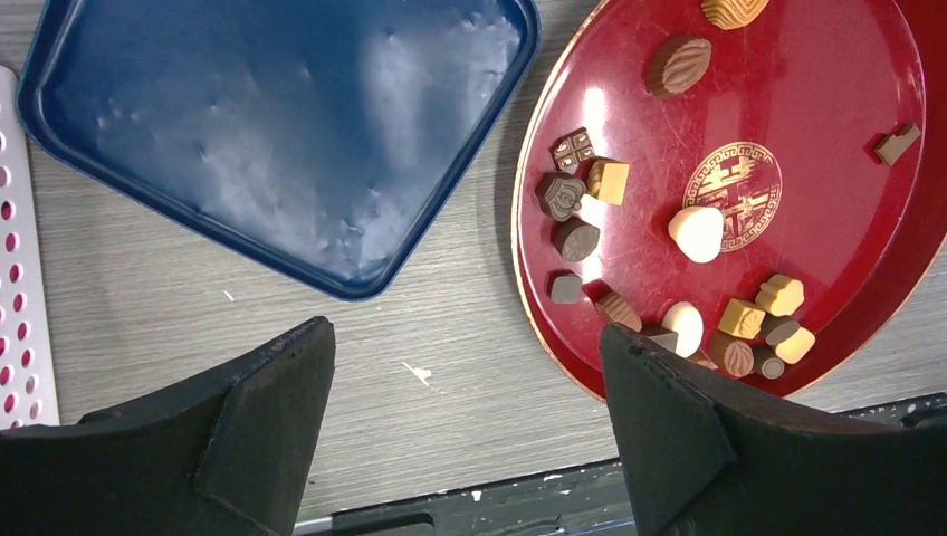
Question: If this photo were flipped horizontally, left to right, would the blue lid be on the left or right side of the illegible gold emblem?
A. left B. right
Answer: B

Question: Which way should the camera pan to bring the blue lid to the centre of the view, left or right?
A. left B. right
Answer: A

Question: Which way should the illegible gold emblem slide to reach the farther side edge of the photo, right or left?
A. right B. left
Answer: B

